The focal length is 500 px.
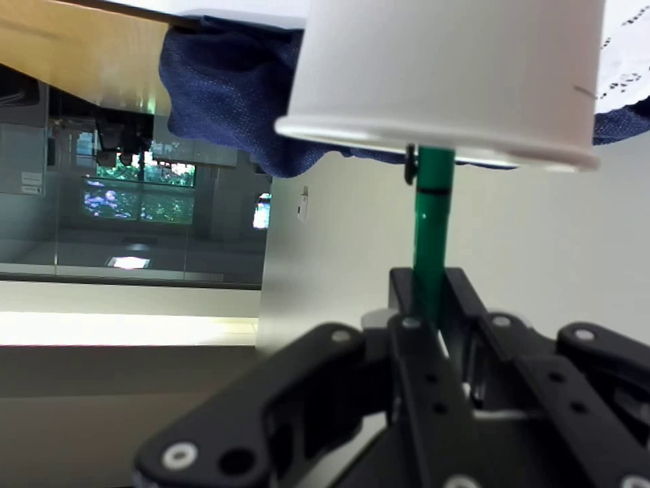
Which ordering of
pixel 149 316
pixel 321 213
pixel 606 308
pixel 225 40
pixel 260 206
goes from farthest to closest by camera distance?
pixel 260 206
pixel 149 316
pixel 321 213
pixel 606 308
pixel 225 40

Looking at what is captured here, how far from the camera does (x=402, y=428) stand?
9.0 centimetres

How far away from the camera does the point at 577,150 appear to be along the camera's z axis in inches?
4.62

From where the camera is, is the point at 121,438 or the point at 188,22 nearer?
the point at 188,22

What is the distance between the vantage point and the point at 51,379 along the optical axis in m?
2.692

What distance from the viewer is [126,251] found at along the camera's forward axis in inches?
182.43

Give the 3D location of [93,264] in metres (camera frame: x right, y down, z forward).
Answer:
(-2.108, 0.189, 4.577)

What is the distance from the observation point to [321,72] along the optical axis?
0.125 meters

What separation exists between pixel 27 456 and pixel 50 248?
2380 mm

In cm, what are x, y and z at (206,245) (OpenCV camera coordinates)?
(-113.8, 1.0, 483.0)

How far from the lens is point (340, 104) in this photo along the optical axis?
0.120 meters

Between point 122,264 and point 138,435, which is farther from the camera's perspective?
point 122,264

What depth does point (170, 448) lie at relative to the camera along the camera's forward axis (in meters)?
0.086

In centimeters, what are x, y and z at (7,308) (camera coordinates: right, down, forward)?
(-251.5, 50.8, 399.9)

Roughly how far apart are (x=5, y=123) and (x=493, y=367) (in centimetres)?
488.3

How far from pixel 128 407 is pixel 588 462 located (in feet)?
9.461

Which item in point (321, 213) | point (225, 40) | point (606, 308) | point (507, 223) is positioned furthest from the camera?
point (321, 213)

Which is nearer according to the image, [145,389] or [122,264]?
[145,389]

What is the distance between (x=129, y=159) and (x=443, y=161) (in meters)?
4.728

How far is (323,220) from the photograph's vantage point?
6.639 feet

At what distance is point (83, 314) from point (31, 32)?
3.828m

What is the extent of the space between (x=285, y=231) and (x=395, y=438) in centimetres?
263.1

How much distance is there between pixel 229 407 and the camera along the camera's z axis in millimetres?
96
